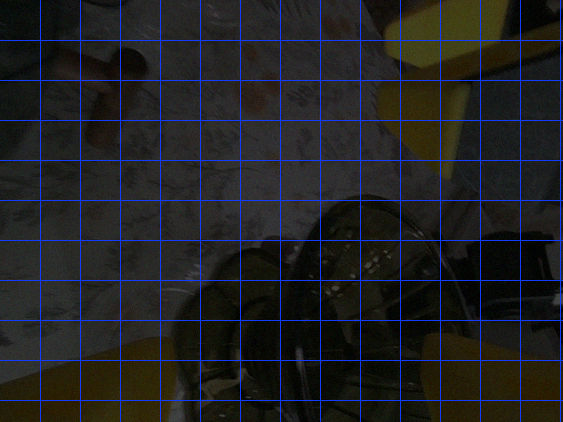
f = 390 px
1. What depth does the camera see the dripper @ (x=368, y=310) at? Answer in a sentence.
Measured from the camera, the dripper @ (x=368, y=310) is 179mm away.
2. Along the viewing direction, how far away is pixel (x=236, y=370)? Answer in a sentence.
The z-distance from the camera to pixel (x=236, y=370) is 168mm.
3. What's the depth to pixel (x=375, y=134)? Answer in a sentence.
Pixel (x=375, y=134) lies at roughly 526mm from the camera.
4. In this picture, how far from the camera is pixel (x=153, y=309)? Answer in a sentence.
Pixel (x=153, y=309) has a depth from the camera of 268mm.
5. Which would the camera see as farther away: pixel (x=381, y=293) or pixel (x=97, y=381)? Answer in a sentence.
Between pixel (x=381, y=293) and pixel (x=97, y=381), the greater distance from the camera belongs to pixel (x=381, y=293).
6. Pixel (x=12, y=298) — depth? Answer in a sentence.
Along the camera's viewing axis, pixel (x=12, y=298) is 220mm out.
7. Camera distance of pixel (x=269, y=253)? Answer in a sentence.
The estimated depth of pixel (x=269, y=253) from the camera is 198mm.
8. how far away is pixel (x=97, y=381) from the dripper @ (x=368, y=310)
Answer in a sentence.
Measured in 3D, the distance from the dripper @ (x=368, y=310) to pixel (x=97, y=381) is 131mm.
